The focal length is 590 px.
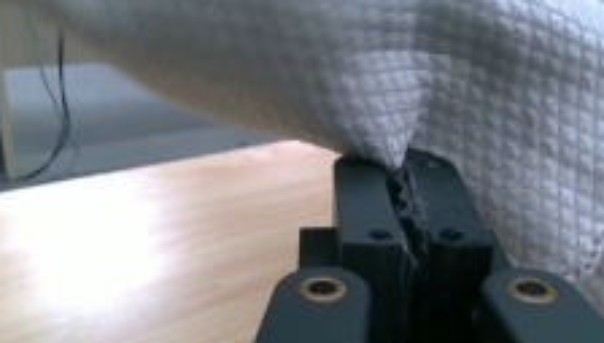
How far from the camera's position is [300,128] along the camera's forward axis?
0.112m

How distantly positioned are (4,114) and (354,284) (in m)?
1.724

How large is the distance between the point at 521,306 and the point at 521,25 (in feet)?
0.190

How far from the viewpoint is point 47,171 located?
1696mm

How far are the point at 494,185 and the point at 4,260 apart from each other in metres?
0.411

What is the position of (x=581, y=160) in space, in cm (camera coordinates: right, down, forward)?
(6.2, -0.2, 12.6)

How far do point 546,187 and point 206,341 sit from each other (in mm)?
309

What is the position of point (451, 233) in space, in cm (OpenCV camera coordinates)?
(2.2, 0.9, 8.4)

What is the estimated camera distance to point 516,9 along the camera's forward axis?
0.341 ft

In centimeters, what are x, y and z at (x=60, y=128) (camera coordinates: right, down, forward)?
(-75.9, -13.5, 189.1)

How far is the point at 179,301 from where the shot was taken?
1.384 ft

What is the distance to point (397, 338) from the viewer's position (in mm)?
84

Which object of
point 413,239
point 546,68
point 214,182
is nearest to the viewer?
point 413,239

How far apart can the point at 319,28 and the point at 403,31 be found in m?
0.016

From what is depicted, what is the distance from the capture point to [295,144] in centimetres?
66.7

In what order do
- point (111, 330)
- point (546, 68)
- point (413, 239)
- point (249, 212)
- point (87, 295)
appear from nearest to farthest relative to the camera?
point (413, 239)
point (546, 68)
point (111, 330)
point (87, 295)
point (249, 212)

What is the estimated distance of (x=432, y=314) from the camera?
0.083 m

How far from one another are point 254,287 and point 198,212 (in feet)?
0.357

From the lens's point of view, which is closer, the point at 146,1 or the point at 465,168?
the point at 146,1

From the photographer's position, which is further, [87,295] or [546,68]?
[87,295]

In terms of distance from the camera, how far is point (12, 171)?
1.659 m

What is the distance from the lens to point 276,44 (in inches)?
3.92
